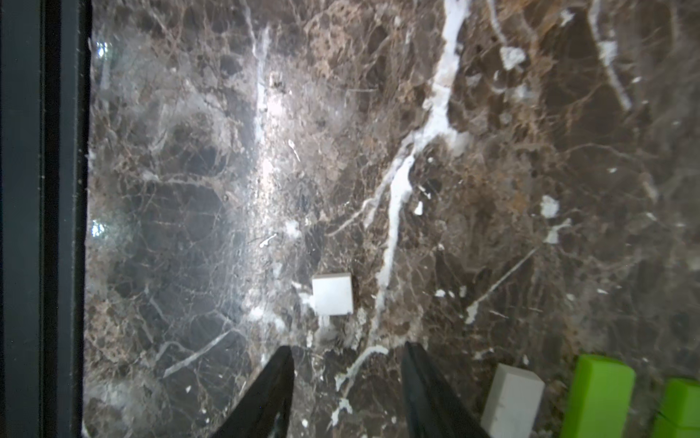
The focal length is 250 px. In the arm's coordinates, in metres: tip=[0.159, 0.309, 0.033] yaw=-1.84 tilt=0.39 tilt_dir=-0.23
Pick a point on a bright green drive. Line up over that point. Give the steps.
Bright green drive: at (598, 398)
Spot straight below the gripper: (351, 324)
Gap right in the picture ≈ 0.110 m
Gap up in the picture ≈ -0.024 m
Picture right, in the arm's axes = (cos(yaw), sin(yaw)) = (cos(-1.84), sin(-1.84)) = (-0.266, -0.964)
Picture up, in the arm's axes = (-sin(yaw), cos(yaw)) = (0.964, -0.266)
Move = gap right * picture right + gap up * picture up = 0.110 * (-0.266, -0.964) + (-0.024) * (0.964, -0.266) = (-0.052, -0.100) m
New position = tip + move = (0.159, 0.309) + (-0.052, -0.100) = (0.107, 0.209) m
Distance to move = sqrt((-0.052)^2 + (-0.100)^2) = 0.113 m
Already lined up (within 0.02 m)? 0.113 >= 0.02, so no
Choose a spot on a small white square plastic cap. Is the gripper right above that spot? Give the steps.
Small white square plastic cap: at (332, 295)
Spot straight below the gripper: (351, 324)
Gap right in the picture ≈ -0.009 m
Gap up in the picture ≈ 0.017 m
Picture right, in the arm's axes = (cos(yaw), sin(yaw)) = (cos(-1.84), sin(-1.84)) = (-0.266, -0.964)
Picture up, in the arm's axes = (-sin(yaw), cos(yaw)) = (0.964, -0.266)
Move = gap right * picture right + gap up * picture up = -0.009 * (-0.266, -0.964) + 0.017 * (0.964, -0.266) = (0.019, 0.004) m
New position = tip + move = (0.159, 0.309) + (0.019, 0.004) = (0.178, 0.313) m
Distance to move = sqrt(0.019^2 + 0.004^2) = 0.019 m
Lined up (within 0.02 m)? 0.019 < 0.02, so yes
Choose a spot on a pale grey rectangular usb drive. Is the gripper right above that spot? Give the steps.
Pale grey rectangular usb drive: at (513, 394)
Spot straight below the gripper: (351, 324)
Gap right in the picture ≈ 0.074 m
Gap up in the picture ≈ -0.025 m
Picture right, in the arm's axes = (cos(yaw), sin(yaw)) = (cos(-1.84), sin(-1.84)) = (-0.266, -0.964)
Picture up, in the arm's axes = (-sin(yaw), cos(yaw)) = (0.964, -0.266)
Move = gap right * picture right + gap up * picture up = 0.074 * (-0.266, -0.964) + (-0.025) * (0.964, -0.266) = (-0.044, -0.065) m
New position = tip + move = (0.159, 0.309) + (-0.044, -0.065) = (0.115, 0.244) m
Distance to move = sqrt((-0.044)^2 + (-0.065)^2) = 0.078 m
Lined up (within 0.02 m)? 0.078 >= 0.02, so no
